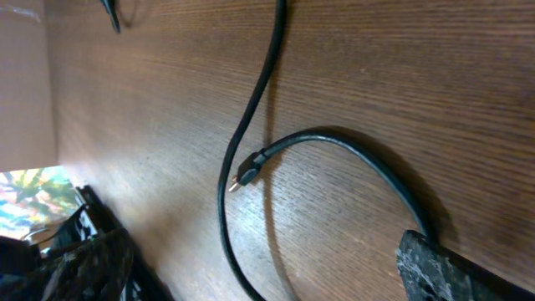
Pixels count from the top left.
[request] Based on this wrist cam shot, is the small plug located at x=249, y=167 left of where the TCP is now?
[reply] Yes
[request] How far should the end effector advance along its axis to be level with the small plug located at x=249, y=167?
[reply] Roughly 3.1 in
